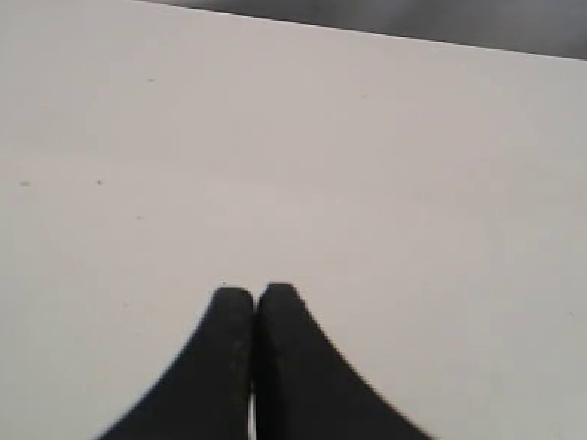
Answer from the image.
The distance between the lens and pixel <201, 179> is 0.448 metres.
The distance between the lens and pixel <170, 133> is 0.484 metres.
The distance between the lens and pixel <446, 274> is 0.413 metres.
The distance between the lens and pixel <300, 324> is 0.102 metres.
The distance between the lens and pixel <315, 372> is 0.089 metres.
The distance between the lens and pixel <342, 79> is 0.579 metres.
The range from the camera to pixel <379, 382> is 0.347 metres.
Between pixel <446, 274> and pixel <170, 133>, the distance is 0.201 metres.
